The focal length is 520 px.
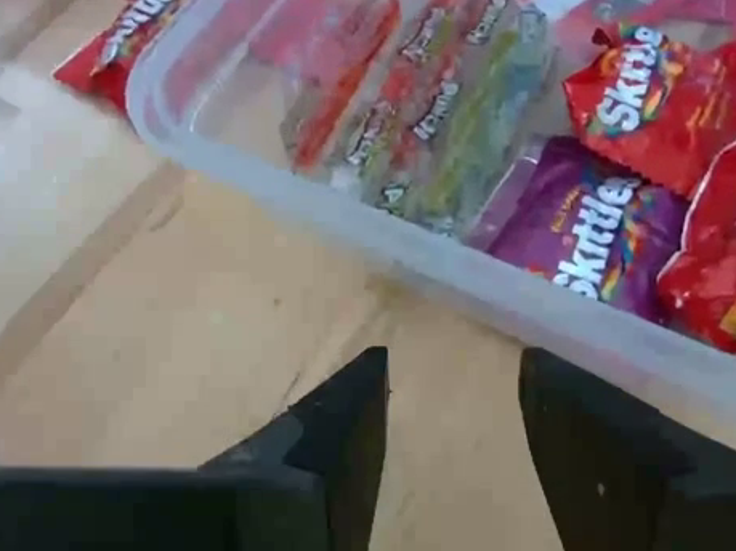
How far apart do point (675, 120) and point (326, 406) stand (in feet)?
0.506

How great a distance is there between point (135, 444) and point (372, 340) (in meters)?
0.083

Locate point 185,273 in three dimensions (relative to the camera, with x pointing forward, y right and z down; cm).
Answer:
(19.2, -6.6, -0.1)

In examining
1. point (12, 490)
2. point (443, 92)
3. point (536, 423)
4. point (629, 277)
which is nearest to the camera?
point (12, 490)

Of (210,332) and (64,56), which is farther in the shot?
(64,56)

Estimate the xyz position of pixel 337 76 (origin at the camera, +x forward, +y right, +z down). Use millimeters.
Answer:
(216, -12, -82)

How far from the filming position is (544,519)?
0.147 m

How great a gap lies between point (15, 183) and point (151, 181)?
5.8 centimetres

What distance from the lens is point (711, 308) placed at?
0.466 ft

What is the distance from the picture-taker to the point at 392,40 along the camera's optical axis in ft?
0.710

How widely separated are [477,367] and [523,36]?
13.3cm

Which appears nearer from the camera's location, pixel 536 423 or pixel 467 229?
pixel 536 423

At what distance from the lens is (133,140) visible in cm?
21.9

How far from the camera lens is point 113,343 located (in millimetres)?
183

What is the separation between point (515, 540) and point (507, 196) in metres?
0.110

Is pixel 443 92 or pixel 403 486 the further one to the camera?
pixel 443 92

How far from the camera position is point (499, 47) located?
203mm

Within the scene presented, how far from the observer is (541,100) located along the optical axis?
0.196 m

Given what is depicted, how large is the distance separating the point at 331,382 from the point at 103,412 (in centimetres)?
12.3

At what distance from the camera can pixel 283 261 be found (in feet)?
0.622

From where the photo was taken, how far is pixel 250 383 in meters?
0.172

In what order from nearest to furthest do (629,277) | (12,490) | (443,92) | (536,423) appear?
1. (12,490)
2. (536,423)
3. (629,277)
4. (443,92)

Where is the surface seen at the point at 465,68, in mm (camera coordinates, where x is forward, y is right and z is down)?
(201, 38, -81)
